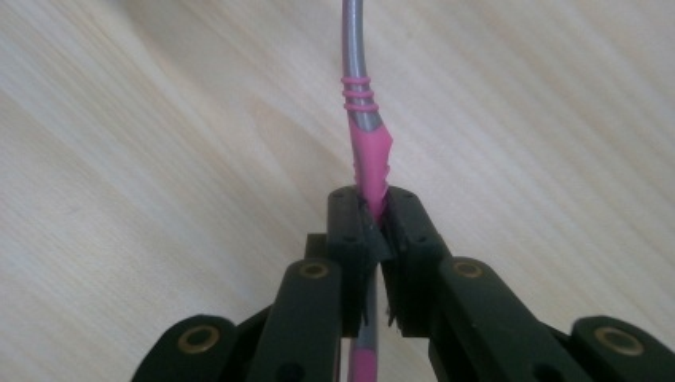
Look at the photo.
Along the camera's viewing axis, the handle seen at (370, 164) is 9 cm out.
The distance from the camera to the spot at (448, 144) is 16 cm.
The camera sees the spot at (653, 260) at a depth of 16 cm.
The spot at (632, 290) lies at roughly 16 cm from the camera.
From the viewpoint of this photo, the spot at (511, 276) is 16 cm away.
